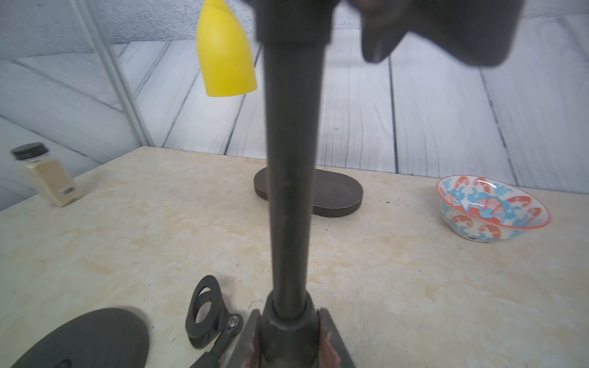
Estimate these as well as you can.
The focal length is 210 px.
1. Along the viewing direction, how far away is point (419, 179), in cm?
42.9 cm
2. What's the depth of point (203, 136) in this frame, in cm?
60.5 cm
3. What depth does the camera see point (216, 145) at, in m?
0.606 m
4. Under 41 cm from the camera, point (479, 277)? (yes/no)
Yes
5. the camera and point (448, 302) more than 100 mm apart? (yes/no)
Yes
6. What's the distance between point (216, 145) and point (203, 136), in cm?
4.4 cm
